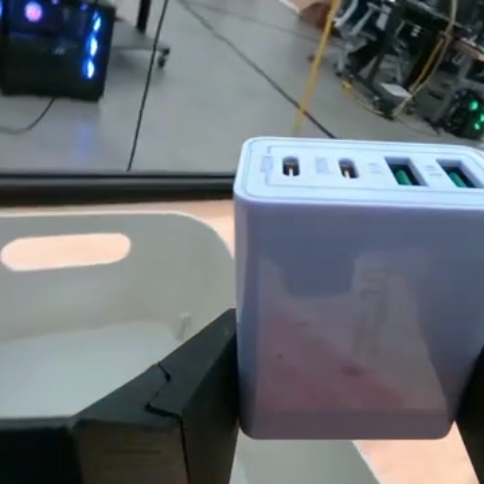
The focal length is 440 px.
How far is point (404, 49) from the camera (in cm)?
451.0
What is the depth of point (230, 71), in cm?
346.8
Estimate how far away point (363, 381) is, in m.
0.082
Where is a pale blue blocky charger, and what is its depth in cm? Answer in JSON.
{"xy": [374, 291], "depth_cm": 7.2}
